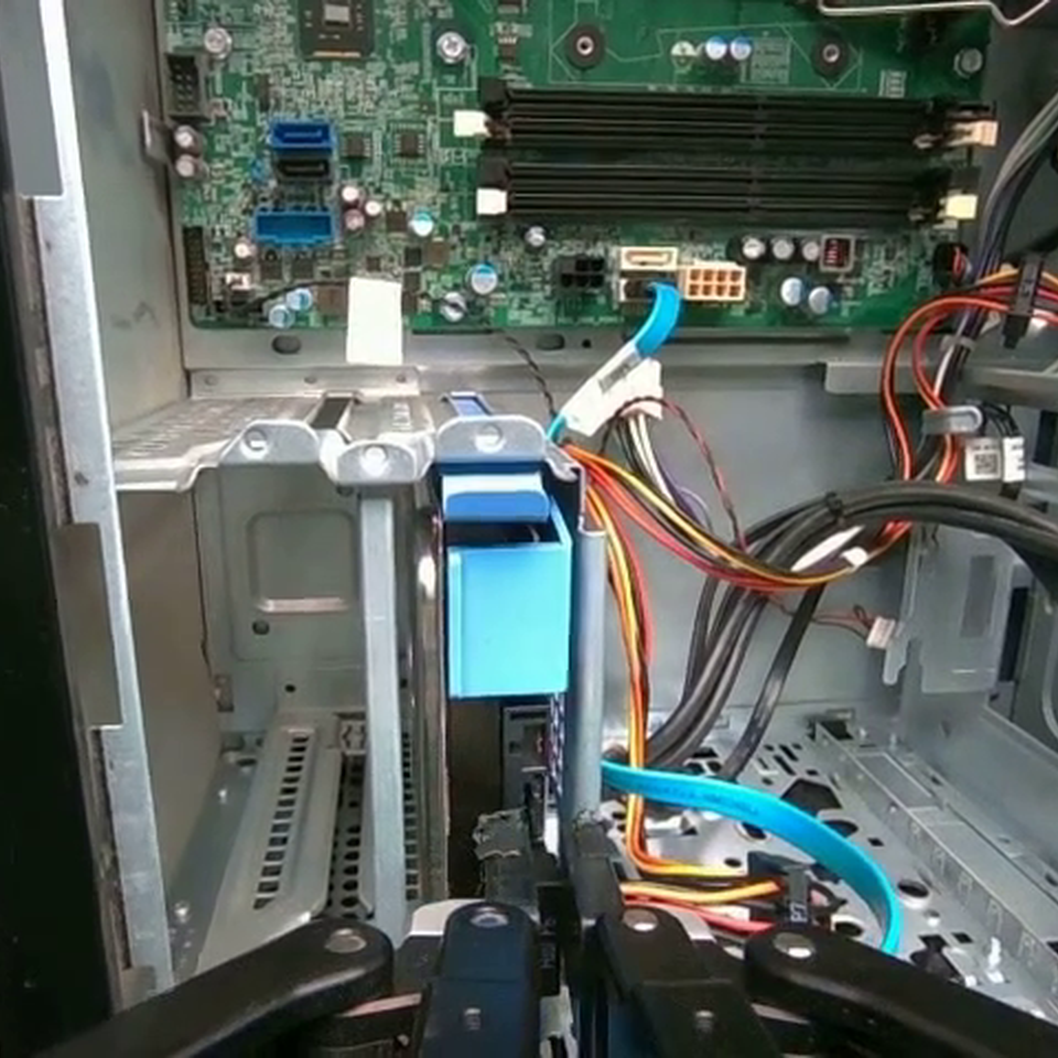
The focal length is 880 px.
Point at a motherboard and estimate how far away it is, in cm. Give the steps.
Location: (521, 159)
Opposite edges: (173, 166), (973, 166)
Span in pixels = 973 − 173 = 800 px
Physical span ≈ 24.3 cm
Depth = focal length × physical span ÷ span in pixels = 880 × 24.3 ÷ 800 = 26.7 cm
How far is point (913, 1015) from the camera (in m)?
0.093
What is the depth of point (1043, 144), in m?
0.261
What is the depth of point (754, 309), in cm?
27.8
